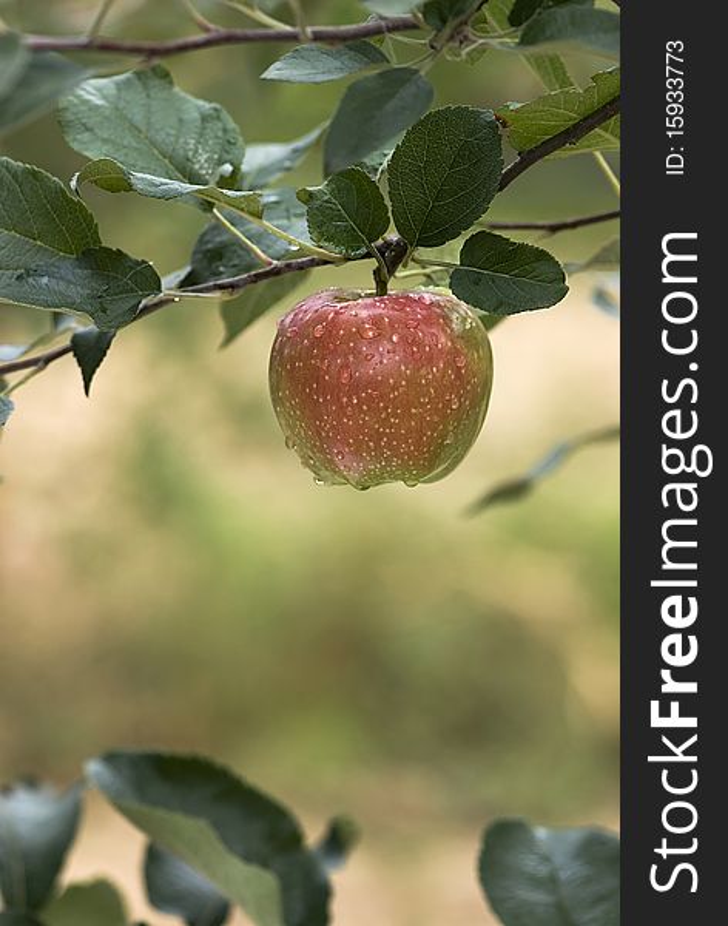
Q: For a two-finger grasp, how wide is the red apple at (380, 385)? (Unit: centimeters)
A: 8.2
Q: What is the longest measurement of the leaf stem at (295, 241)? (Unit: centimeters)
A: 3.8
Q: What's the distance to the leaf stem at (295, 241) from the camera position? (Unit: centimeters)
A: 70.7
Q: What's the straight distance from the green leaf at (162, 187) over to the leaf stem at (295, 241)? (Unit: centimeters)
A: 5.1
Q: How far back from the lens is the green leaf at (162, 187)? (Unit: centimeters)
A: 68.8
